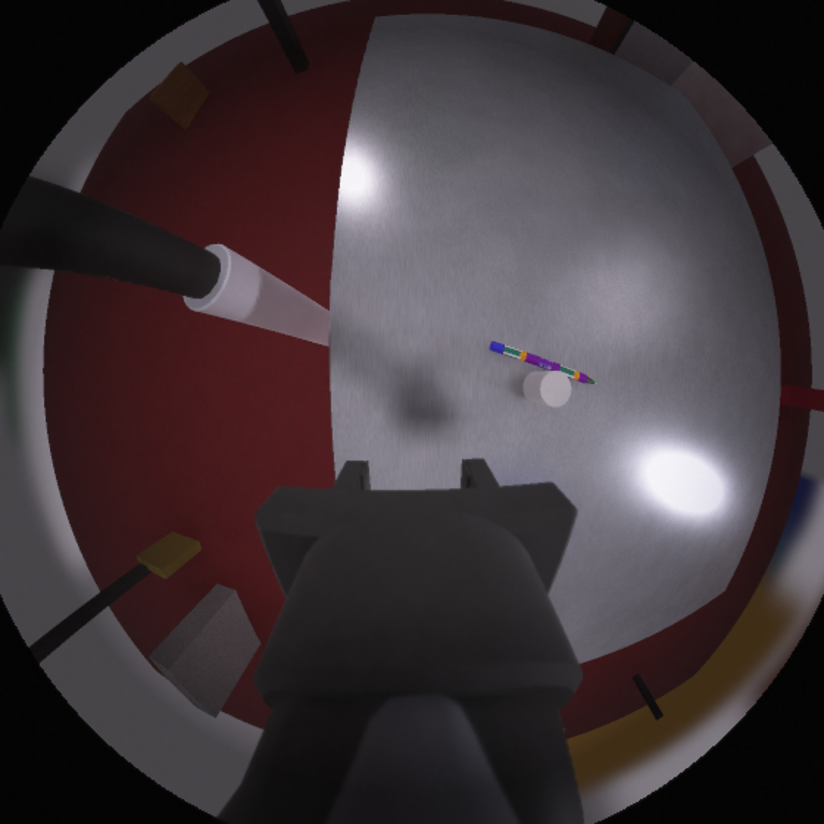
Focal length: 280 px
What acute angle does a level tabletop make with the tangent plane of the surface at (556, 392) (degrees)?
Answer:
0°.
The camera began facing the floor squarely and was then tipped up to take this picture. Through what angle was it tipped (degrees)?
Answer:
8°.
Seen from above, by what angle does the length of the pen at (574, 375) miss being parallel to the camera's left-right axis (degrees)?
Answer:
15°.
